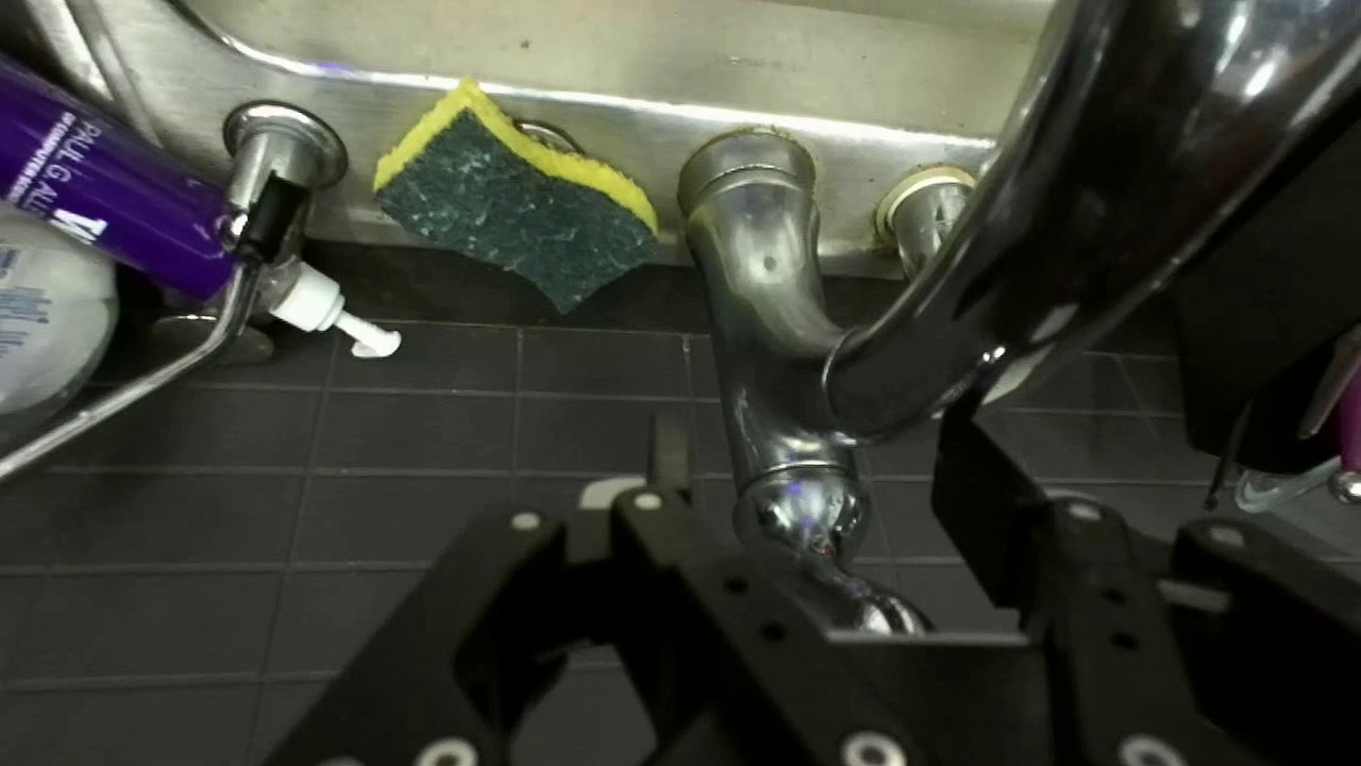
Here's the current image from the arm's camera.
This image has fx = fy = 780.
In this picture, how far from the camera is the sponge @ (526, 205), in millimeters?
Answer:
326 millimeters
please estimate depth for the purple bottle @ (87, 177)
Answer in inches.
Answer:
11.1 inches
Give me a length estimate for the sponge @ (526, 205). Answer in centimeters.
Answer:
10.8 centimeters
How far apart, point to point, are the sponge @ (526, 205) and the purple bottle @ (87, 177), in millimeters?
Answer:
156 millimeters
